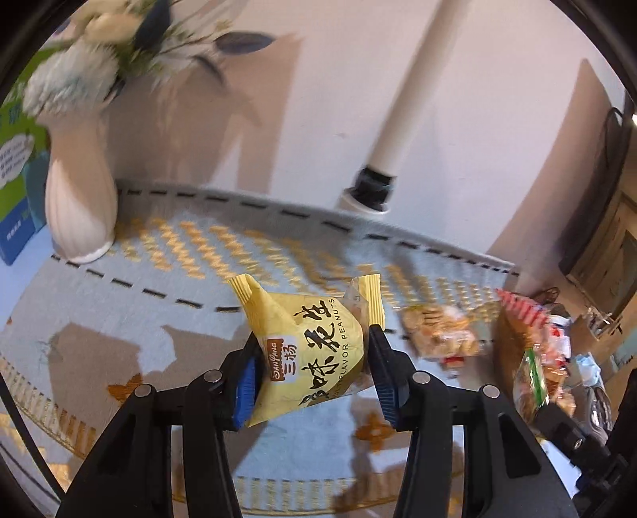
Prompt: How much more remote from the camera is the mat located at x=438, y=287 than the spot at pixel x=247, y=104? Use a full sentence.
Response: The distance from the camera to the mat located at x=438, y=287 exceeds that to the spot at pixel x=247, y=104 by 7.3 cm.

Prompt: The black clamp located at x=374, y=187 or the yellow peanut packet located at x=311, y=351: which one is farther away from the camera? Use a full sentence.
Response: Comparing how far the black clamp located at x=374, y=187 and the yellow peanut packet located at x=311, y=351 are from the camera, the farther is the black clamp.

Prompt: What is the distance between the camera and the spot at pixel x=235, y=126? Use a full sentence.
Response: The depth at the spot at pixel x=235, y=126 is 22.6 cm.

Prompt: How far do you reckon the yellow peanut packet located at x=311, y=351 is from the mat located at x=438, y=287? Use a full sentence.
Response: Measured in 3D, the distance from the yellow peanut packet located at x=311, y=351 to the mat located at x=438, y=287 is 25.2 cm.

Prompt: At what distance from the camera does the spot at pixel x=336, y=115 appear? Use a full sentence.
Response: The distance from the camera to the spot at pixel x=336, y=115 is 22.4 cm.

